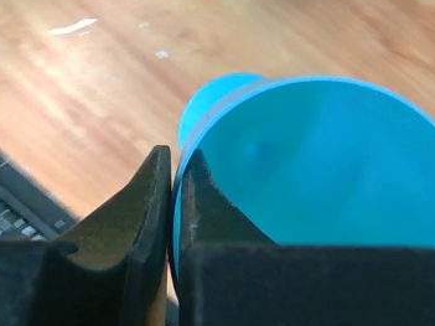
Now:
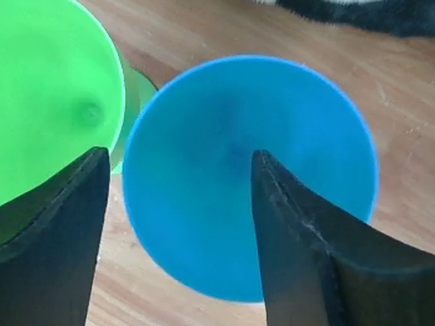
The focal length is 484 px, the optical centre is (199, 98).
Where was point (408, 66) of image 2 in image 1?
out of view
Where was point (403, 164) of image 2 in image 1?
out of view
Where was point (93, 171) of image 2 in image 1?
on the gripper
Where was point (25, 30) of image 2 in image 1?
out of view
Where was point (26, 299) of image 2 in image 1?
on the gripper
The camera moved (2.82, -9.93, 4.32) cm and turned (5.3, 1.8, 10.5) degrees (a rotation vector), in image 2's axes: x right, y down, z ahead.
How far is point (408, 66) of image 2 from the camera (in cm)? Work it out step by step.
In image 1: out of view, so can't triangulate
Estimated depth ≈ 32.6 cm
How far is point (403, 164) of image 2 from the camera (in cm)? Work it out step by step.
In image 1: out of view, so can't triangulate
Estimated depth ≈ 32.1 cm
